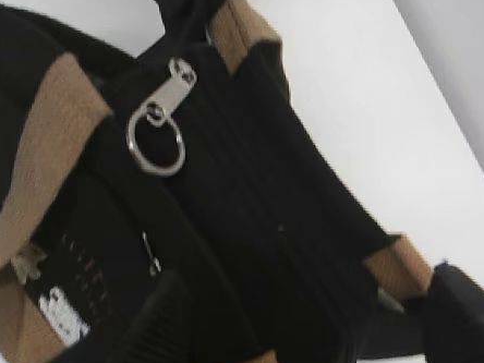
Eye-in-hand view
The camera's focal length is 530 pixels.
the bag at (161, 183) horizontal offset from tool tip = left: 5.1 cm
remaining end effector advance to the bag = 7.8 cm
